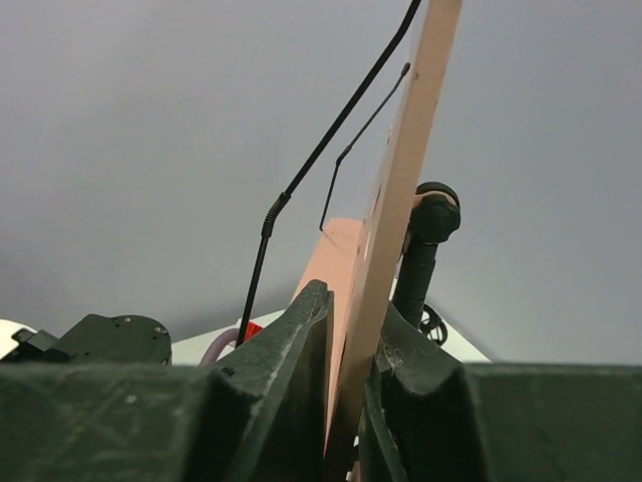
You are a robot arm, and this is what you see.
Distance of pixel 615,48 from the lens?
51.1 centimetres, roughly.

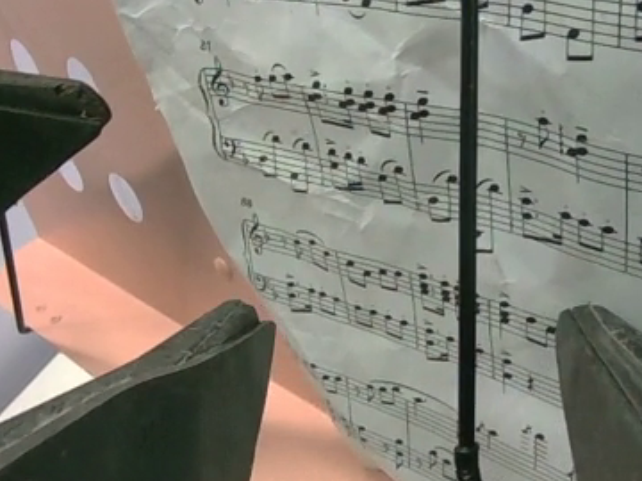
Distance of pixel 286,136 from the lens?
17.5 centimetres, roughly.

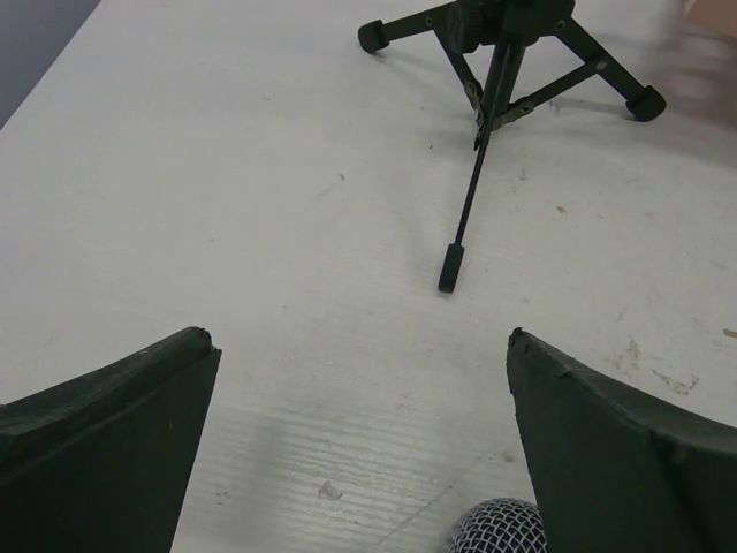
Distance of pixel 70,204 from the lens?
25.5 centimetres, roughly.

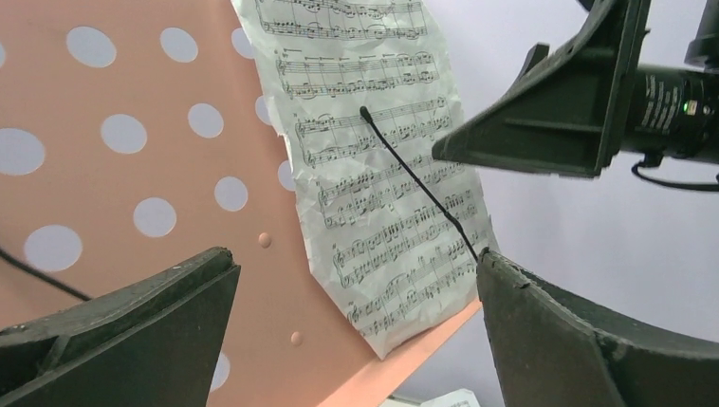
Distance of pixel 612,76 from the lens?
20.4 centimetres, roughly.

